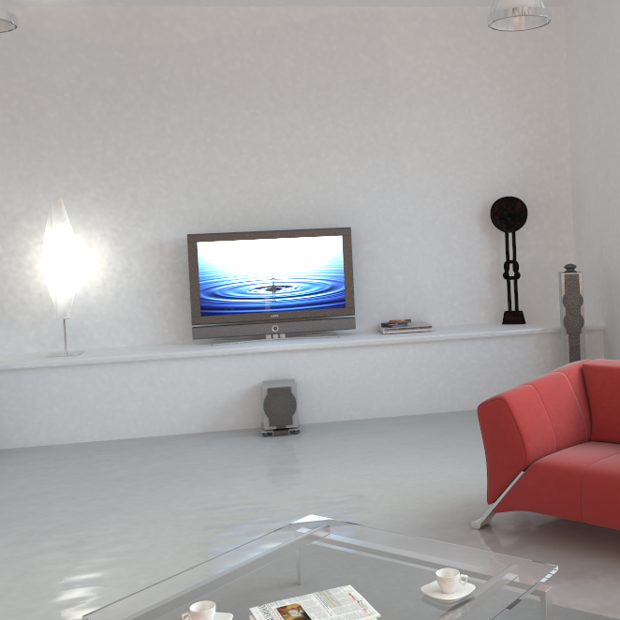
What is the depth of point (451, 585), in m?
2.683
